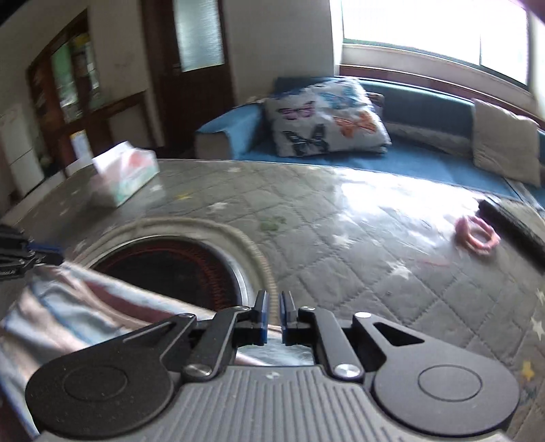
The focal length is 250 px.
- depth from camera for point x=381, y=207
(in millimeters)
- 336 millimeters
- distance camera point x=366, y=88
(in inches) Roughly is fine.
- 51 inches
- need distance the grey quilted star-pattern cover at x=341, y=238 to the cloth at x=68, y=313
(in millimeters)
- 296 millimeters
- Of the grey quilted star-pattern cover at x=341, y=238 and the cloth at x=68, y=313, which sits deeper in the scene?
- the grey quilted star-pattern cover
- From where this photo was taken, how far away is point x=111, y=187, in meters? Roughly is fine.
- 0.36 meters
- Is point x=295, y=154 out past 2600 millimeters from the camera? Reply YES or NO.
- NO
